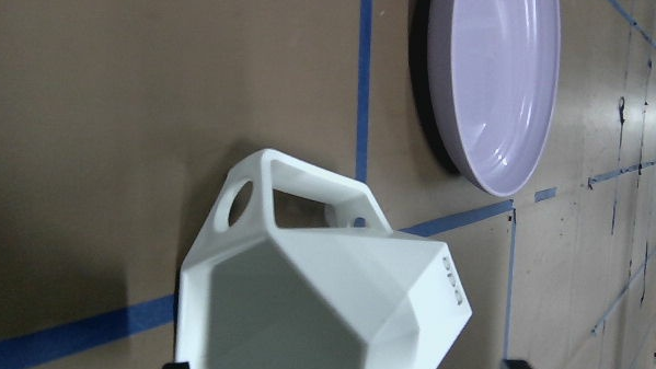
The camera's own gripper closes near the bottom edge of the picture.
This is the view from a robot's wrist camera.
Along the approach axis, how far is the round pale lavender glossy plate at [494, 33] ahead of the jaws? Approx. 22 centimetres.
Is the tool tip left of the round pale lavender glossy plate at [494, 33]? Yes.
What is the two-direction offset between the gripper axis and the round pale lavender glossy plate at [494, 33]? 12 centimetres right and 14 centimetres up.
